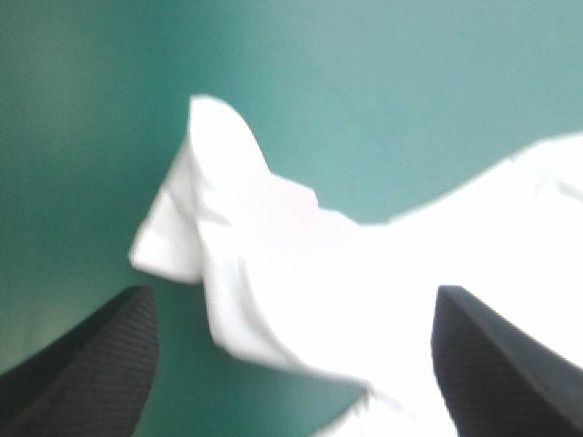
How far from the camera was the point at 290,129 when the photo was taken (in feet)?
1.004

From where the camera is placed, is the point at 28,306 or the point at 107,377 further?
the point at 28,306

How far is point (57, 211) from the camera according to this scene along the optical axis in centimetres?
29.4

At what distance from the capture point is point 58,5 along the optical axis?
0.311 metres

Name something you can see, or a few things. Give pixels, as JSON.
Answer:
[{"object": "T-shirt", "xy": [278, 276]}]

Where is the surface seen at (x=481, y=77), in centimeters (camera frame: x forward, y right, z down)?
(31.5, 12.4, -9.2)

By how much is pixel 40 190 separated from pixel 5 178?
2.2cm

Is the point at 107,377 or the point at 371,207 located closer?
the point at 107,377

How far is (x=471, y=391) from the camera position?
10.0 centimetres

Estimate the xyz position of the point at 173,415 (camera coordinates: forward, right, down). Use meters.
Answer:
(0.286, -0.067, 0.112)

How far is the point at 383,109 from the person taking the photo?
1.016ft

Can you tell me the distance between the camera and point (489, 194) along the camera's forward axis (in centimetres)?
30.6

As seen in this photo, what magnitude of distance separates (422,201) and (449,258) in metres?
0.038

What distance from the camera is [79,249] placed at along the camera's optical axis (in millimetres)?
292

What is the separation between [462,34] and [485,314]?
0.269 meters

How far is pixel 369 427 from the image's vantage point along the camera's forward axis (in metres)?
0.290

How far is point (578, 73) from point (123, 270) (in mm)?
315
